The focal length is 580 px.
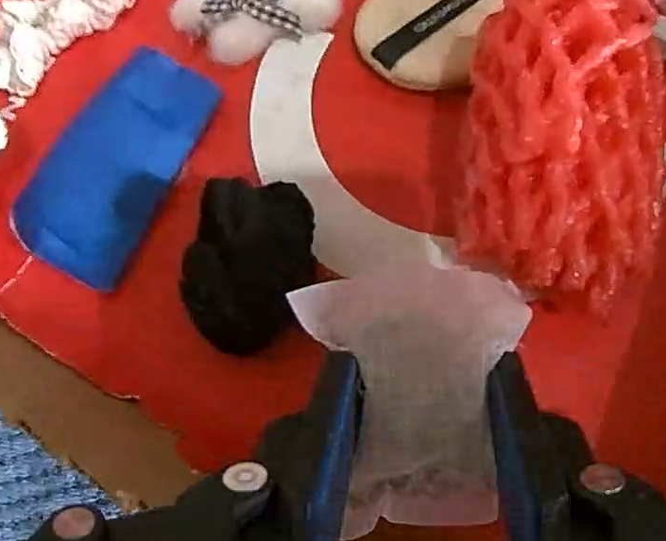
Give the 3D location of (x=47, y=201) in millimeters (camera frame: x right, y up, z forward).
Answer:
(-92, 20, 168)

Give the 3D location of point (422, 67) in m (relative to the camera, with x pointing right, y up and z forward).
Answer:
(0.026, 0.060, 0.162)

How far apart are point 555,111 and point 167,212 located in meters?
0.12

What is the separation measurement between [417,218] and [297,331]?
45mm

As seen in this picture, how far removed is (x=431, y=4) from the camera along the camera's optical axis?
17.0cm

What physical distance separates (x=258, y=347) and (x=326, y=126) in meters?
0.07

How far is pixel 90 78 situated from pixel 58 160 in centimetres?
4.8

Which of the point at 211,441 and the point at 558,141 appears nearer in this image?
the point at 558,141

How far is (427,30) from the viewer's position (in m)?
0.17

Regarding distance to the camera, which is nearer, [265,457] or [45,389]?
[265,457]

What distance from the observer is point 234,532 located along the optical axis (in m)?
0.07

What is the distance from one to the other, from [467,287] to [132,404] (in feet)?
0.32

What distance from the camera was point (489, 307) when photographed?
0.356ft

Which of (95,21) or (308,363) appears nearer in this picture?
(308,363)

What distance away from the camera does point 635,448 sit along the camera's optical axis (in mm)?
124

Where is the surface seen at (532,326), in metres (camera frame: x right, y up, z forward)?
(0.051, -0.015, 0.143)

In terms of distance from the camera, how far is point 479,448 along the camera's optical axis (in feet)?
0.35

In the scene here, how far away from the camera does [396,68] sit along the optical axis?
16.4 centimetres

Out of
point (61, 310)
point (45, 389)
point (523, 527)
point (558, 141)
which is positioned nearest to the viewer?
point (523, 527)

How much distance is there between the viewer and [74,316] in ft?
0.54

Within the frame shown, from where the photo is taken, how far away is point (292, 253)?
13.7 cm

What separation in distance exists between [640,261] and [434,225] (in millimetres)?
62

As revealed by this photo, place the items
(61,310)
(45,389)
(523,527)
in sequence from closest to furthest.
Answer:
(523,527) → (45,389) → (61,310)
